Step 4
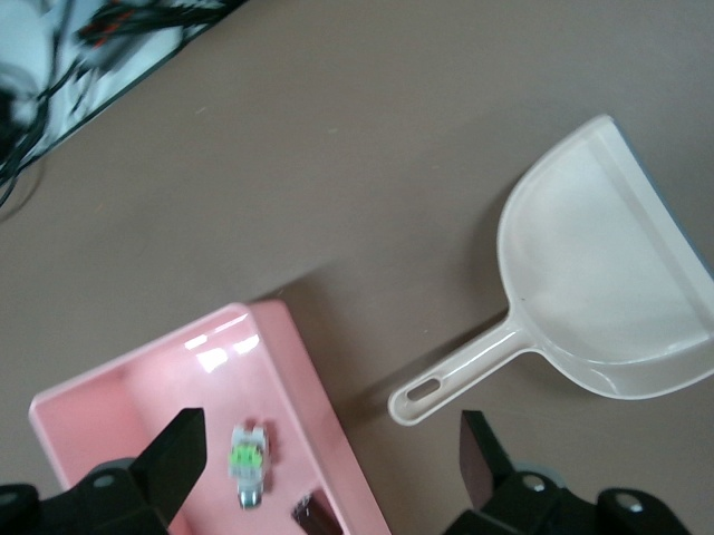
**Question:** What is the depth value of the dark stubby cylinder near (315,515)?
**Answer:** Somewhere near 440 mm.

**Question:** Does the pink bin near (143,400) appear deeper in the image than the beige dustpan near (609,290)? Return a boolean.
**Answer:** true

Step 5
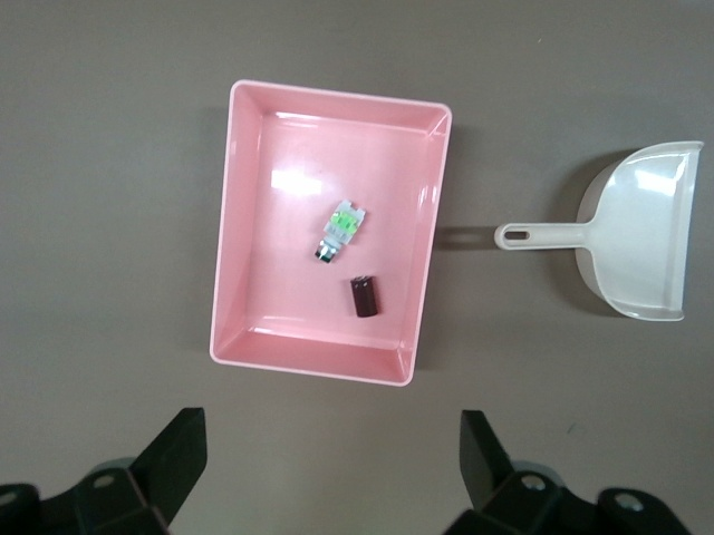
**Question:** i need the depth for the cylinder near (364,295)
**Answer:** Roughly 575 mm.

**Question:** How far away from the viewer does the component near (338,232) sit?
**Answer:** 550 mm from the camera.

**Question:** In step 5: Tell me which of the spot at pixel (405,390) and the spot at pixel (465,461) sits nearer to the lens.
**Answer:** It's the spot at pixel (465,461).

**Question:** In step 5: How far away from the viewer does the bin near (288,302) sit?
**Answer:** The bin near (288,302) sits about 596 mm away.

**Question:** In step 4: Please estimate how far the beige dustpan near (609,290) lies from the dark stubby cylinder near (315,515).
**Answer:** Roughly 363 mm in a straight line.

